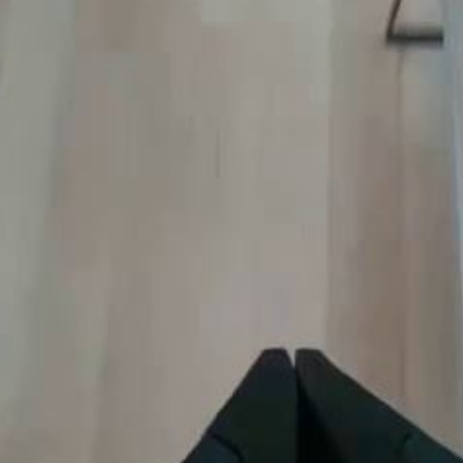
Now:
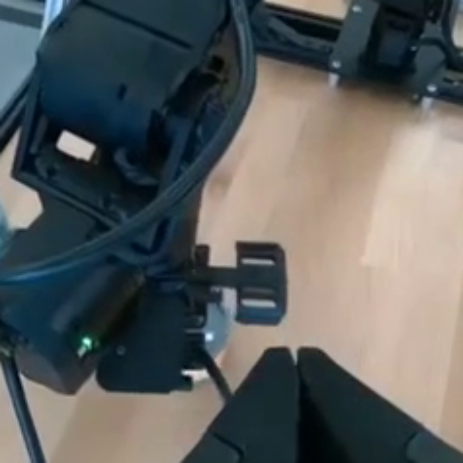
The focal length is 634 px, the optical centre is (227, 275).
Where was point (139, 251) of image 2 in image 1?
moved
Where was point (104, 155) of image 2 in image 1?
moved
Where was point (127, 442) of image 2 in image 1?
out of view
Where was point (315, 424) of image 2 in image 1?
on the gripper
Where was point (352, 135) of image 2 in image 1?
out of view
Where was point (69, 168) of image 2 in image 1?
moved
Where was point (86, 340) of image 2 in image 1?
moved
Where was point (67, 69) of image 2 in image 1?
moved
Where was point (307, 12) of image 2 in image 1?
out of view
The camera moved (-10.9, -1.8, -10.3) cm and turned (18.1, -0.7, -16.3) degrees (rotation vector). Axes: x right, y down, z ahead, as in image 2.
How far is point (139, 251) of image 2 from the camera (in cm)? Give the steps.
Same point in image 1: it moved, so can't triangulate
Estimated depth ≈ 28.5 cm
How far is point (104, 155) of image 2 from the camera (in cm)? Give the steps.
Same point in image 1: it moved, so can't triangulate
Estimated depth ≈ 27.2 cm
